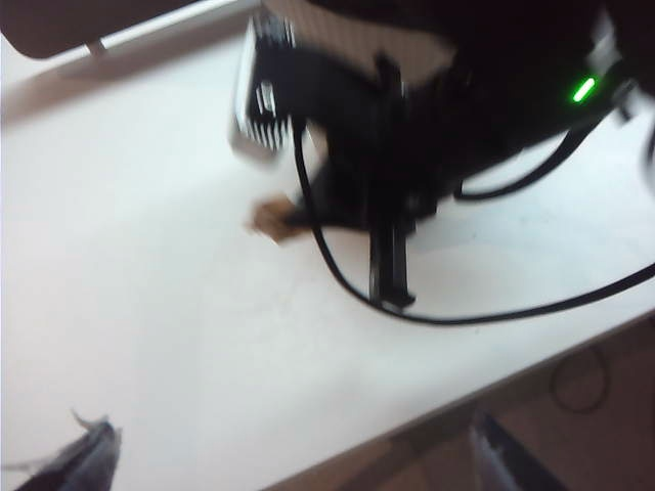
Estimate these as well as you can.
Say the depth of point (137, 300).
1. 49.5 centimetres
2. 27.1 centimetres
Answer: 1.
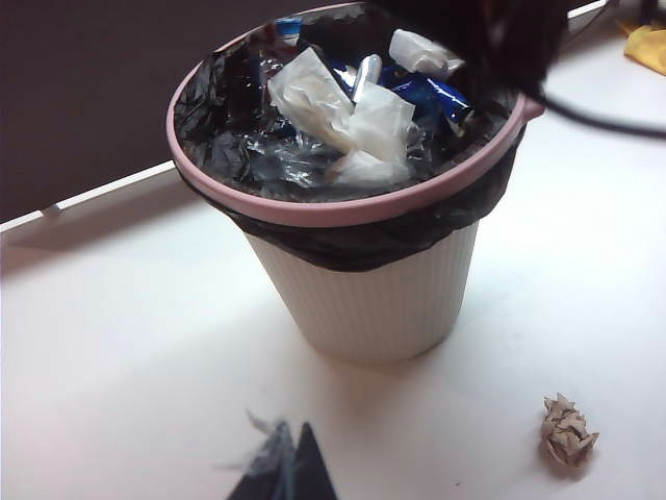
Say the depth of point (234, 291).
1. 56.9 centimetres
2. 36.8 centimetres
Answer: 1.
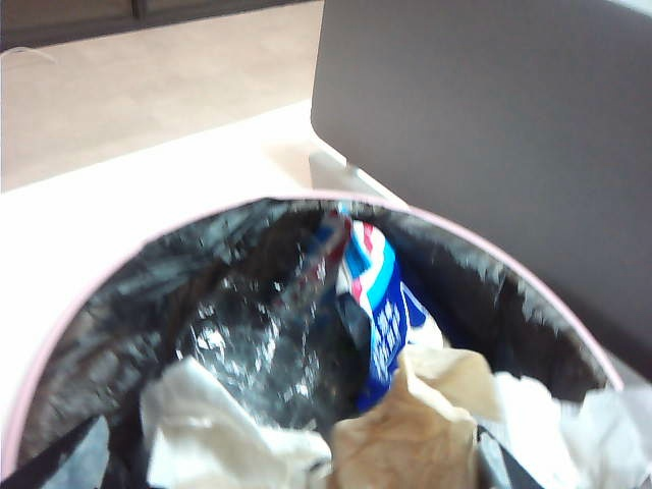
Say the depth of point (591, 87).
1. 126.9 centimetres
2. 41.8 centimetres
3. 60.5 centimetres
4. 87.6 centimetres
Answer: 2.
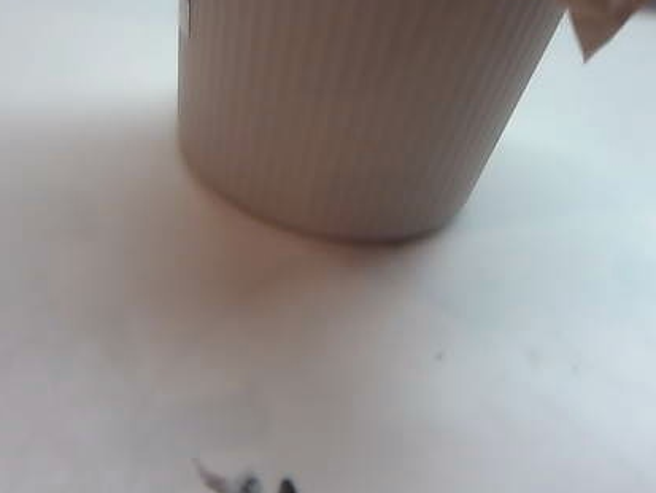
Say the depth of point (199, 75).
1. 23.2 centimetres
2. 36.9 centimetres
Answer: 2.
